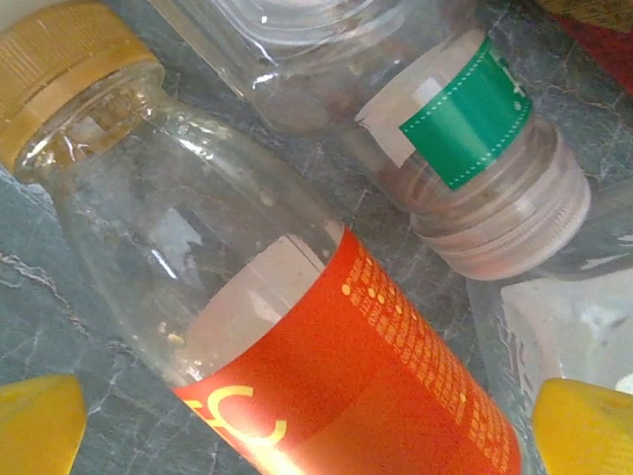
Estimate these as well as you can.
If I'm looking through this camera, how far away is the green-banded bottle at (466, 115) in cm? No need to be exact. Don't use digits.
ten centimetres
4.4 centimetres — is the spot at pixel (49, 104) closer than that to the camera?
nope
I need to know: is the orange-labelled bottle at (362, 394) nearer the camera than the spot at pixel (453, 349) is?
yep
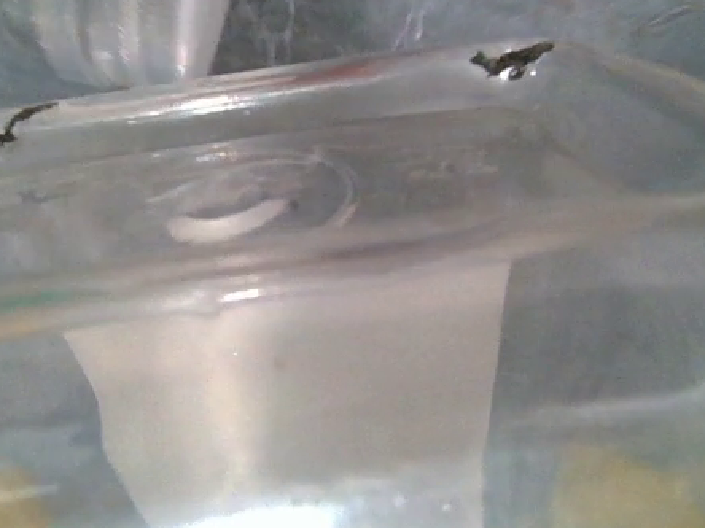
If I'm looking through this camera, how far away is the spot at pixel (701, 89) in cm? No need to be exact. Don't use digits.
thirteen centimetres
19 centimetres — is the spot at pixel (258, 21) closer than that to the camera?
yep
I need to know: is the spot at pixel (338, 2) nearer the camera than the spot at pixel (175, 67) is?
nope
